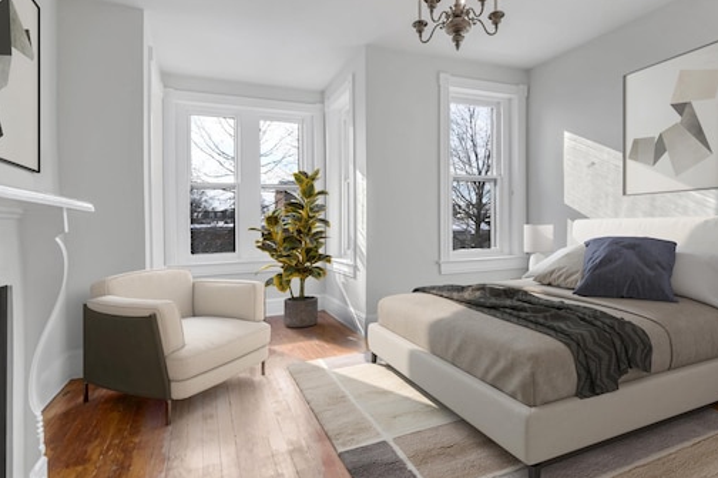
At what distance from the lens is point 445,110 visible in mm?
4162

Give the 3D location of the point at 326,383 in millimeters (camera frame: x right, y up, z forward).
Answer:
(-215, -993, 2926)

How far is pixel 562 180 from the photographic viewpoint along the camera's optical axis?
421 cm

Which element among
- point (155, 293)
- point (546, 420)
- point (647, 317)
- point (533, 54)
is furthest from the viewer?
point (533, 54)

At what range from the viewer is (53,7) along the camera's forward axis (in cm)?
287

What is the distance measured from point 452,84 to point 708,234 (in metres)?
2.60

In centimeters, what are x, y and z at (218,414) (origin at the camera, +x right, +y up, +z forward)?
(-83, -103, 253)

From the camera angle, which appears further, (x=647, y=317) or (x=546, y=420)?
(x=647, y=317)

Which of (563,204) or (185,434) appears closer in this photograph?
(185,434)

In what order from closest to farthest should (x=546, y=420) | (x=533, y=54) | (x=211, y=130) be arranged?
(x=546, y=420) < (x=533, y=54) < (x=211, y=130)

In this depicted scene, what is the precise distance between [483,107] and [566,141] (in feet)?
3.28

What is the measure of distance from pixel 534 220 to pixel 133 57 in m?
4.20

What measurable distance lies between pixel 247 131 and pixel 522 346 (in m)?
4.18

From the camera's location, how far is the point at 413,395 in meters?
2.66

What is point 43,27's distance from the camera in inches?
104

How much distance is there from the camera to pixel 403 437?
2.18 meters

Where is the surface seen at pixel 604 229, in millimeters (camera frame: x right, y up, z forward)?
(2198, 95, 3569)

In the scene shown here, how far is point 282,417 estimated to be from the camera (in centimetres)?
248

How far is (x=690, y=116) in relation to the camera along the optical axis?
9.97ft

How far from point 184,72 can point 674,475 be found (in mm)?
5152

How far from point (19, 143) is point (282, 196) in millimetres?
3382

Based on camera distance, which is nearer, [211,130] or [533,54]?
[533,54]

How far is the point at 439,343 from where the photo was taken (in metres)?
2.37
